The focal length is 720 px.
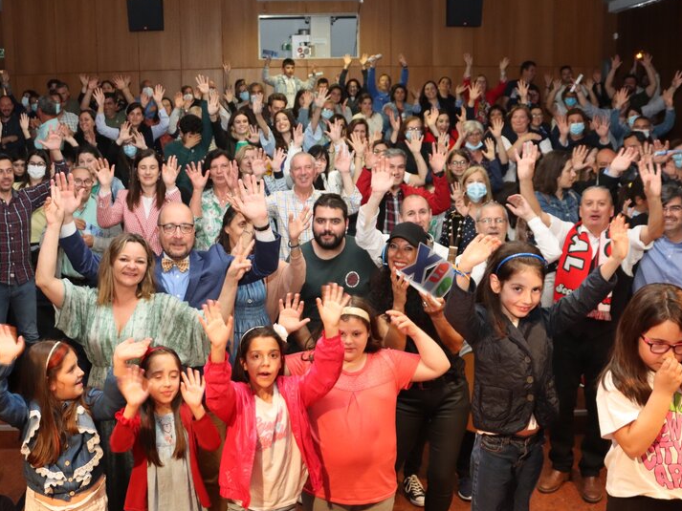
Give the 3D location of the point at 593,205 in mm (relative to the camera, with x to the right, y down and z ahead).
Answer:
(1207, -239, 3582)

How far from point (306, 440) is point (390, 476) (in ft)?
1.11

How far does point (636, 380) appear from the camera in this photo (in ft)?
7.50

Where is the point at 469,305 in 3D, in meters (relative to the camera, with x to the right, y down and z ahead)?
(0.44, 0.17, 2.54)

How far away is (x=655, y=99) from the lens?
9196 millimetres

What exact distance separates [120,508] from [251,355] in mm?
985

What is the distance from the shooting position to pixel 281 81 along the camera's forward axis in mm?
9415

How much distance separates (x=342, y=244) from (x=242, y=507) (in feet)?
4.53

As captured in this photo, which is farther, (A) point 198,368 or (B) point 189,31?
(B) point 189,31

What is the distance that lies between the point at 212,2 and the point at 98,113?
413 cm

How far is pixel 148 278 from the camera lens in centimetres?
288

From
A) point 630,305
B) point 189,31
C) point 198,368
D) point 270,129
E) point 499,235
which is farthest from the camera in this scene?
point 189,31

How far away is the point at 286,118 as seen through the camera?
6.44 metres

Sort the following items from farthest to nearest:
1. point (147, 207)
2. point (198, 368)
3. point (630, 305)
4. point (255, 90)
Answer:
point (255, 90), point (147, 207), point (198, 368), point (630, 305)

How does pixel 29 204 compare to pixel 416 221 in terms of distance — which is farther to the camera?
pixel 29 204

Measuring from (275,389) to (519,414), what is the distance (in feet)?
2.84

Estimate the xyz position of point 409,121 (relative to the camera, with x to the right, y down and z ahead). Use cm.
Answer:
(61, -119, 651)

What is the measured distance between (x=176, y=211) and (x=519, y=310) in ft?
4.98

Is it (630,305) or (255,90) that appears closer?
(630,305)

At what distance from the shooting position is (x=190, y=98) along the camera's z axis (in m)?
7.53

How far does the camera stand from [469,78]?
9956mm

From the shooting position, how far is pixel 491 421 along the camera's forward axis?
2.62 meters

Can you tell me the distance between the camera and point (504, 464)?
2628 millimetres
